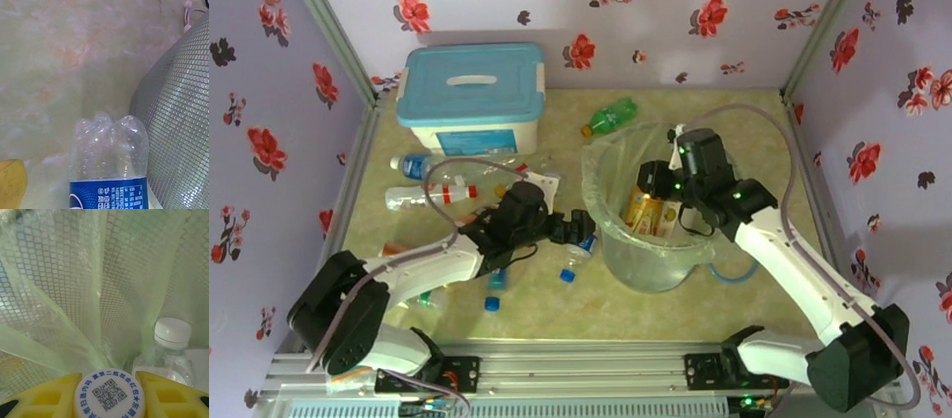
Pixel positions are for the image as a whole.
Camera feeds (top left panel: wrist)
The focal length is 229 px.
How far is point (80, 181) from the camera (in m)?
0.15
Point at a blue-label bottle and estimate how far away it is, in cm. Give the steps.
Location: (109, 179)
Opposite edges: (70, 170), (146, 170)
Apparent span = 146 − 70 = 76 px
Real span ≈ 5.4 cm
Distance = focal length × real span ÷ apparent span = 229 × 5.4 ÷ 76 = 16.3 cm
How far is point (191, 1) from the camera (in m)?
0.37
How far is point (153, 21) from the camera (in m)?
0.31
